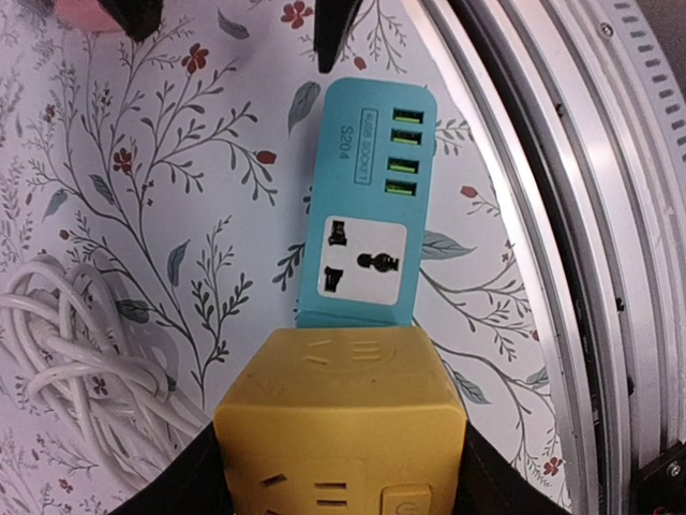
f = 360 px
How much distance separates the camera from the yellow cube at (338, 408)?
Depth: 3.0 in.

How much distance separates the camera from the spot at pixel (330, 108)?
Depth: 5.8 in.

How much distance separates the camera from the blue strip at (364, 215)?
Depth: 5.9 in.

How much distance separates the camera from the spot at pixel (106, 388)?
Depth: 7.7 in.

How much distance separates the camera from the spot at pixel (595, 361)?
Depth: 7.1 in.

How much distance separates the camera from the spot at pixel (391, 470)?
Depth: 2.9 in.

